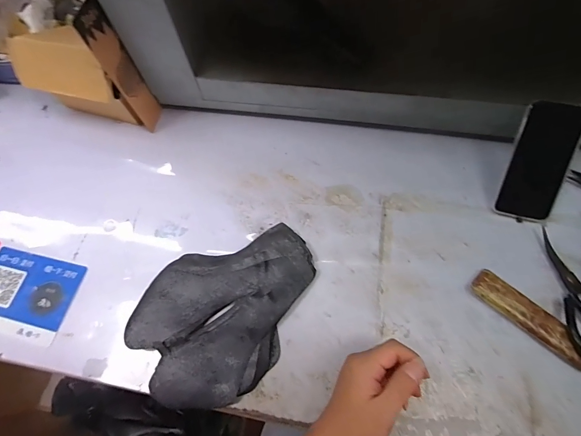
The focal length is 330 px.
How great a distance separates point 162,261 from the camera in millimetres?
493

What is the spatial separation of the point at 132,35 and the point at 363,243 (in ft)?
1.51

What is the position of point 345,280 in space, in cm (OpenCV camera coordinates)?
(8.0, 9.1, 47.6)

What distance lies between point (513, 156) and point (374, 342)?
1.103 ft

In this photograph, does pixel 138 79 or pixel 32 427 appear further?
pixel 32 427

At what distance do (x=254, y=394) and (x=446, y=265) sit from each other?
32.0cm

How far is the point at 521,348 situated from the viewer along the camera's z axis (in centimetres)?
43.0

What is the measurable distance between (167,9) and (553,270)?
2.067ft

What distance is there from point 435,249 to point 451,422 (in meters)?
0.22

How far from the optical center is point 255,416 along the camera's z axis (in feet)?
1.35

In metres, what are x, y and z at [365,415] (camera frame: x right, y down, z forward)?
(0.075, 0.198, 0.330)

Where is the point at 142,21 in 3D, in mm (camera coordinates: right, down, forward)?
(-207, -274, 446)

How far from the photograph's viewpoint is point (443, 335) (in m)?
0.44

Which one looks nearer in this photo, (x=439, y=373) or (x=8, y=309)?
(x=439, y=373)

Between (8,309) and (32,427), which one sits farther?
(32,427)

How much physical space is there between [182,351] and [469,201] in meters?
0.48

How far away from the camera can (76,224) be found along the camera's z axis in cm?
52.1

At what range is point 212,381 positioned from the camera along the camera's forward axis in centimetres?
41.4

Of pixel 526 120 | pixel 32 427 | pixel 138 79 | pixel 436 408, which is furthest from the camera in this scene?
pixel 32 427

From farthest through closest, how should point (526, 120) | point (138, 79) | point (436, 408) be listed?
point (138, 79), point (526, 120), point (436, 408)

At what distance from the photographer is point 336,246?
495 mm

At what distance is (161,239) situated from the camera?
0.51 m

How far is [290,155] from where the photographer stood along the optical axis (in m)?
0.57
